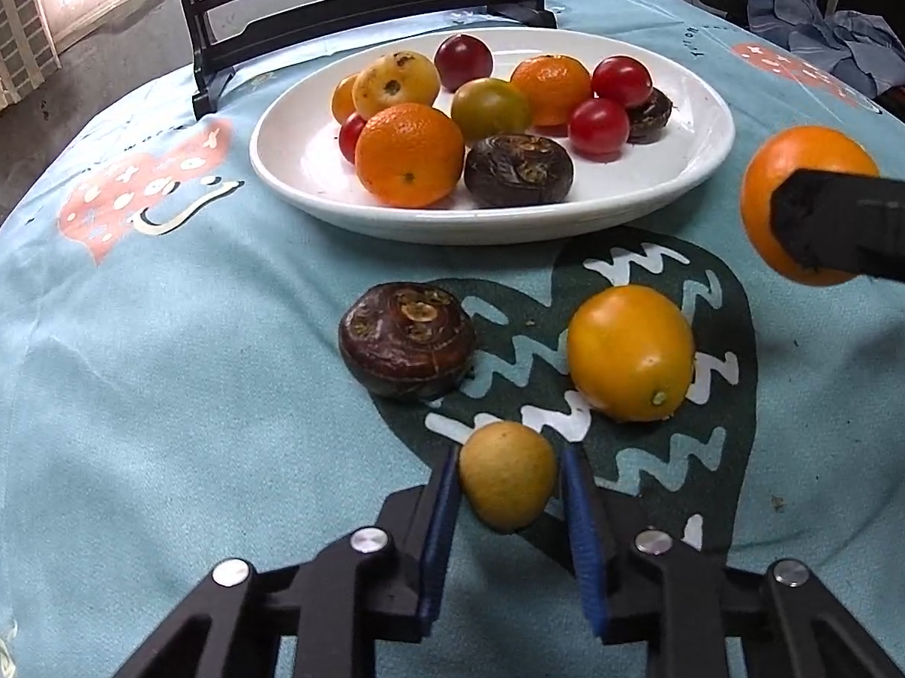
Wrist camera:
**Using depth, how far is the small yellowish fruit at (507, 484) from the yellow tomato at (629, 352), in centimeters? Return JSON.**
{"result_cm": 4.5}

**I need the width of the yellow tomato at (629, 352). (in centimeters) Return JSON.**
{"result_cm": 3.5}

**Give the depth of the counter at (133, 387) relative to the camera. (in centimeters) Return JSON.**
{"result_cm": 13.8}

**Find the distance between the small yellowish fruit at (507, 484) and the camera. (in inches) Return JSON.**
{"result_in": 4.2}

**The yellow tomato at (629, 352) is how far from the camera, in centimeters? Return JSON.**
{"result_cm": 11.6}

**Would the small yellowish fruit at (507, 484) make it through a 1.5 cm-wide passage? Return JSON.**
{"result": false}

